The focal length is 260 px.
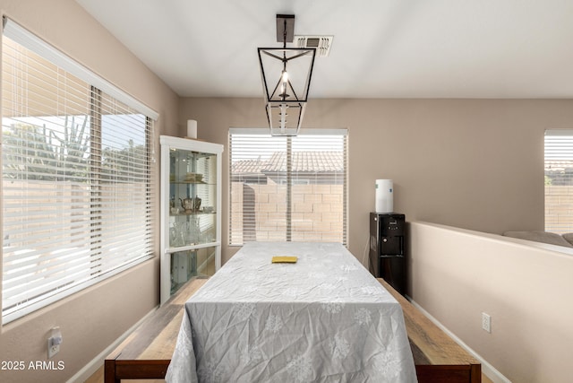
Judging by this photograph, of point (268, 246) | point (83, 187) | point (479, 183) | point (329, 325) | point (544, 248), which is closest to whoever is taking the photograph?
point (329, 325)

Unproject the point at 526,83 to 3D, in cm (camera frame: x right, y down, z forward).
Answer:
(270, -121, 297)

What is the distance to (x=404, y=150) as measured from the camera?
3469mm

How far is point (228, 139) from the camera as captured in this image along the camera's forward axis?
11.5 feet

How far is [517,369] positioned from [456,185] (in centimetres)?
230

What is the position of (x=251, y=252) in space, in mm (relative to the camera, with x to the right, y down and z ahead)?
(-302, 521, 2264)

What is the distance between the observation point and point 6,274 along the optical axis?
135 cm

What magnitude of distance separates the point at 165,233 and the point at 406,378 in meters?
2.52

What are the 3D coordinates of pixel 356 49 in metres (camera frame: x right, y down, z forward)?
(0.61, -1.22, 2.28)

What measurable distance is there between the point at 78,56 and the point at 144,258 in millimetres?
1819

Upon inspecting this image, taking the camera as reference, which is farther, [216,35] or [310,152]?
[310,152]

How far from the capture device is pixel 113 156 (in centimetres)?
222

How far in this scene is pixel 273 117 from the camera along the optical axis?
3.47 metres

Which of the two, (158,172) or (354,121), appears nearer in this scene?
(158,172)

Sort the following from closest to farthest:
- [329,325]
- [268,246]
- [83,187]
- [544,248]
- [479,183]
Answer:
[329,325]
[544,248]
[83,187]
[268,246]
[479,183]

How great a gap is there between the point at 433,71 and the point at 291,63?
146 centimetres

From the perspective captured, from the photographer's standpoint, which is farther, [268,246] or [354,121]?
[354,121]

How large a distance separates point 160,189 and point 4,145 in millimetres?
1587

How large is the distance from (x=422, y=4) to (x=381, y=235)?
7.30 feet

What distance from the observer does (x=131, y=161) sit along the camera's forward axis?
2.47 metres

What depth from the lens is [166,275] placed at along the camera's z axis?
2.84 meters

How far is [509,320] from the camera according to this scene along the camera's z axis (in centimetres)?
173

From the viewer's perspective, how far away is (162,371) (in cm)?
134
